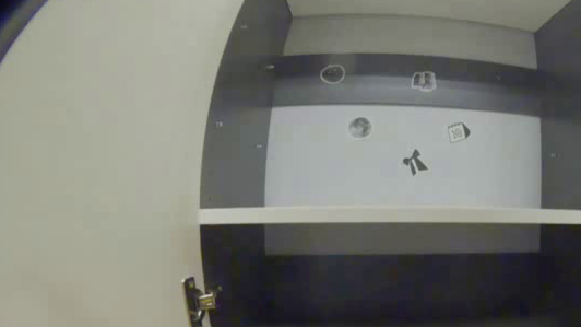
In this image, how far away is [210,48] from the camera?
0.369m

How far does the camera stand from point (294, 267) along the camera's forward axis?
1.863 ft

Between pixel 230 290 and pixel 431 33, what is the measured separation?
0.620 meters

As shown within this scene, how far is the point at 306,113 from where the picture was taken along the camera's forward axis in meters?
0.652

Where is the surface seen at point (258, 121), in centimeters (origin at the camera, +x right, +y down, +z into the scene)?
(-5.8, -7.9, 59.3)

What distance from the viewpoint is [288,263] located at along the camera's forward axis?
1.874ft

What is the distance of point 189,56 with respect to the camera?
328 millimetres

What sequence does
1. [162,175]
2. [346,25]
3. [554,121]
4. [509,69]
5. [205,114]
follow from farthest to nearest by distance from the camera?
[346,25] > [509,69] > [554,121] > [205,114] > [162,175]

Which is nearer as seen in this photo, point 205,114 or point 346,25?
point 205,114

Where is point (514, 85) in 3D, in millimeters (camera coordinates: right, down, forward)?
(408, -197, 570)

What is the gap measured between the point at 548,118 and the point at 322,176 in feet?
1.422

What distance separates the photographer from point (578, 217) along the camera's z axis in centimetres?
25.1

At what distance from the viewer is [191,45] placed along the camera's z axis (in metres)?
0.327

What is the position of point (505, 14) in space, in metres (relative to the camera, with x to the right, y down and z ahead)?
(0.370, -0.370, 0.557)

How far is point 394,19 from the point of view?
2.135 feet

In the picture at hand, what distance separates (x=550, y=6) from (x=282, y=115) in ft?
1.817

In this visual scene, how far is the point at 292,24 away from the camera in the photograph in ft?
2.292

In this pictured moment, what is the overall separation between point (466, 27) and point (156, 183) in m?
0.645

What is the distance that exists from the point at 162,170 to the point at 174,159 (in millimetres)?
23

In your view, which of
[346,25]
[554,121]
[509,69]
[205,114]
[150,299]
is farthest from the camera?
[346,25]

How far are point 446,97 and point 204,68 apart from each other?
44.2 centimetres

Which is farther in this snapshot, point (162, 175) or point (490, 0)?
point (490, 0)
